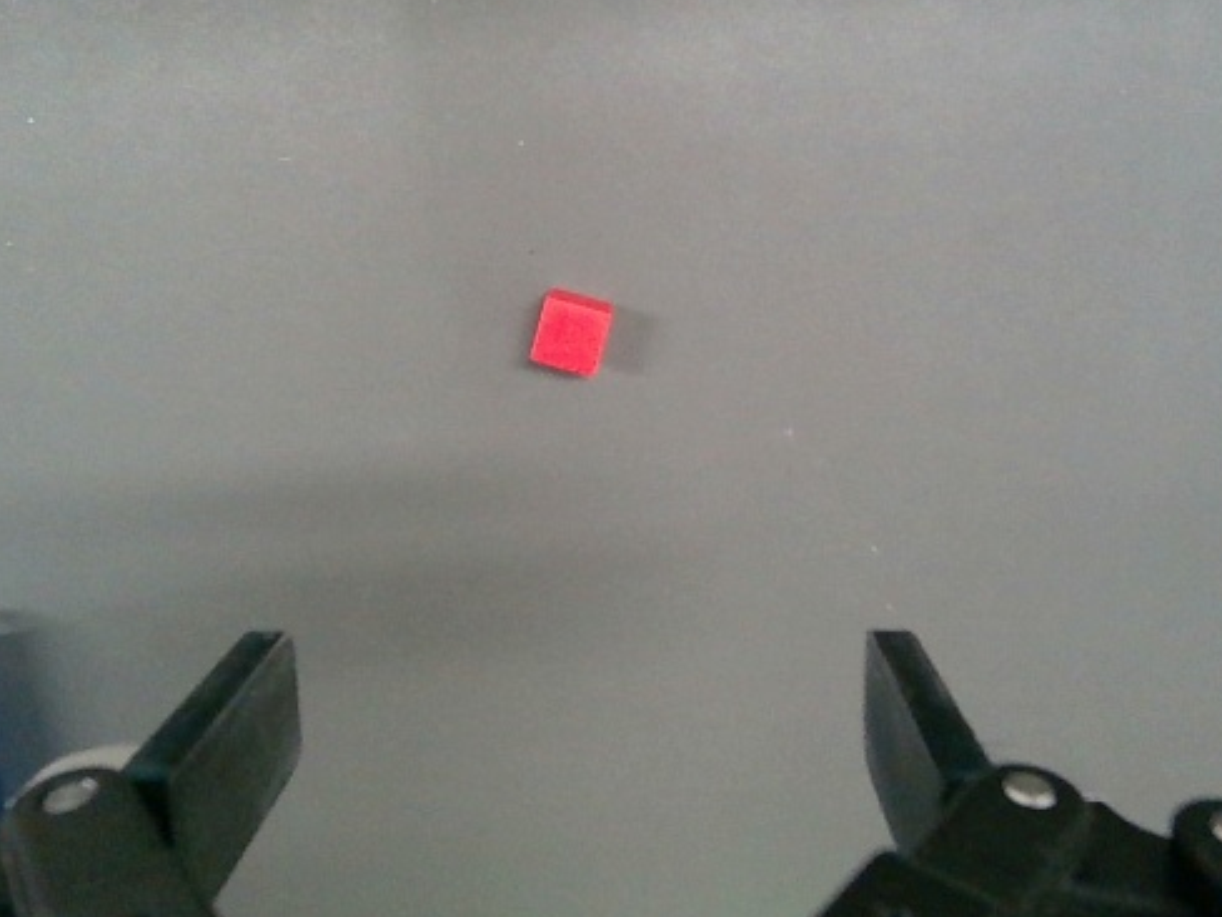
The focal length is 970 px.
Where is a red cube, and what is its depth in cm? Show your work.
Pixel: (572, 334)
Edges: (562, 369), (581, 296)
Apparent span = sqrt((581 - 562)^2 + (369 - 296)^2) = 75 px
Physical span ≈ 4.1 cm
Distance from the camera = focal length * physical span / apparent span = 970 * 4.1 / 75 = 53.0 cm
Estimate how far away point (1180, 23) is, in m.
0.526
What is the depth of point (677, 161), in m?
0.535
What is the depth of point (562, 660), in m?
0.578
